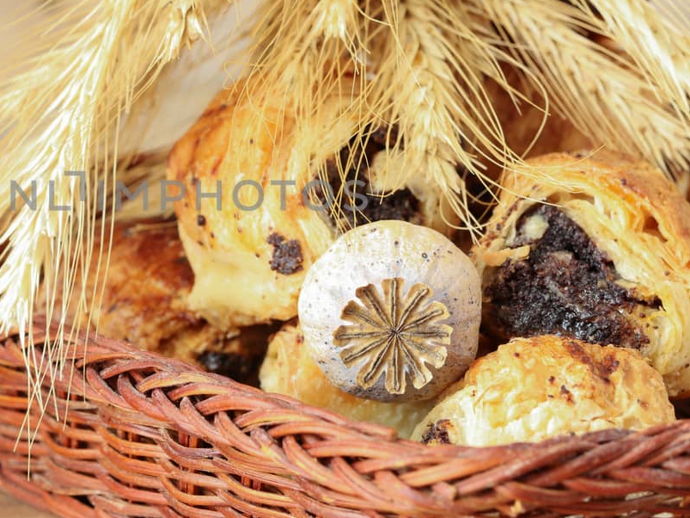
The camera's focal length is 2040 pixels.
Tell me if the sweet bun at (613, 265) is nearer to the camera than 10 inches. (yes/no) no
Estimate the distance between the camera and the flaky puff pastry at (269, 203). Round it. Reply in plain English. I'd say 17 inches.
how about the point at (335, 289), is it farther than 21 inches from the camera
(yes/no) no
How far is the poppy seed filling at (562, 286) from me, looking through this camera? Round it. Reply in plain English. Close to 16 inches.
